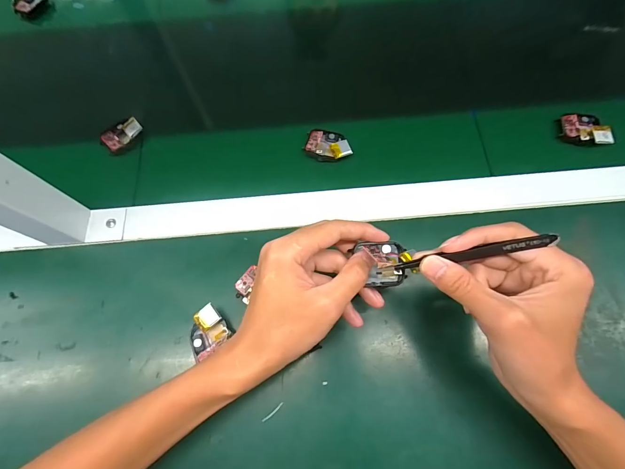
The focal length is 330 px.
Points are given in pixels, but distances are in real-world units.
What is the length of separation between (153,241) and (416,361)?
296mm

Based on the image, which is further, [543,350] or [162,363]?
[162,363]

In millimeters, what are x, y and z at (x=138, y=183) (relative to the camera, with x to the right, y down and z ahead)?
(-208, -61, 392)

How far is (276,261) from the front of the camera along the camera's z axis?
237 mm

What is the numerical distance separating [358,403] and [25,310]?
13.62 inches

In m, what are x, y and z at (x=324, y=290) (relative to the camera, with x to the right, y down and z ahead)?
(0.008, 0.041, 0.240)

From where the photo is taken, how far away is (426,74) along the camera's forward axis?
1052 mm

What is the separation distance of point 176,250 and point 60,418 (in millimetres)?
180

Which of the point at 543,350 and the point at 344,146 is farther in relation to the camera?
the point at 344,146

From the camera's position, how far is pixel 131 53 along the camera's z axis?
53.4 cm

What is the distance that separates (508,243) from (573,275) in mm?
42

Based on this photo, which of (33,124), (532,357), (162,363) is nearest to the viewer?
(532,357)

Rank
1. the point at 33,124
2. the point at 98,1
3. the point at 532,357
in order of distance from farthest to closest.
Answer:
1. the point at 98,1
2. the point at 33,124
3. the point at 532,357

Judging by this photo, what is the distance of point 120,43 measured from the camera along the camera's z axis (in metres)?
0.524

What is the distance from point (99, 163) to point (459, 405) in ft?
1.502

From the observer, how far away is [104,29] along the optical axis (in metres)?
0.513

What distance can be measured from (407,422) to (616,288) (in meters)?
0.245

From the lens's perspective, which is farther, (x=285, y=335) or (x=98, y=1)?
(x=98, y=1)

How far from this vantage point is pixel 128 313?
1.089ft

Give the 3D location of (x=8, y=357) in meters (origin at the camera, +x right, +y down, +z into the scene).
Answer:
(-0.296, 0.120, 0.320)

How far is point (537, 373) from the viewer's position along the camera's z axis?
20.9 cm

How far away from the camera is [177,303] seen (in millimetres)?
335

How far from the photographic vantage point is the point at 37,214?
299mm
